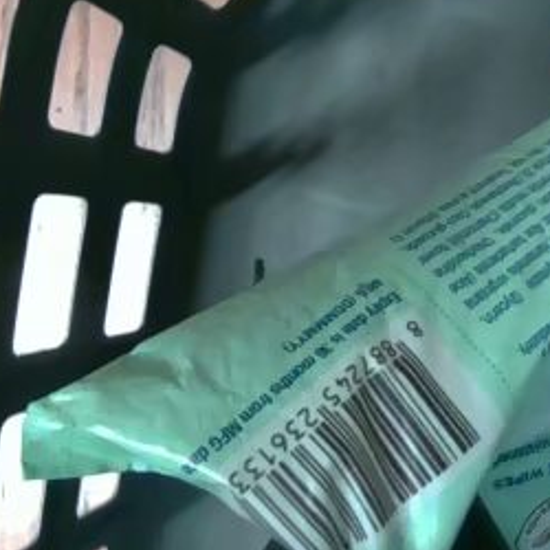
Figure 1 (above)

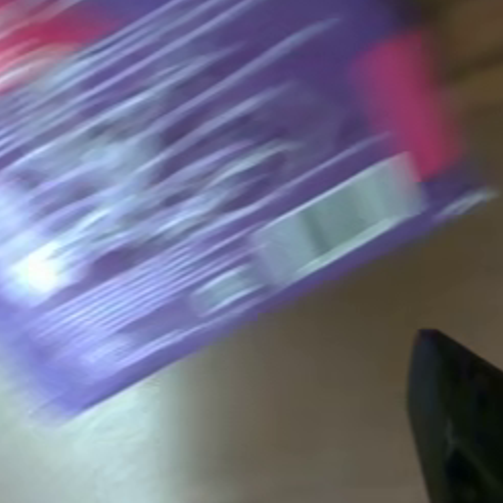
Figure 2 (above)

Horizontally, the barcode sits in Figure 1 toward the right.
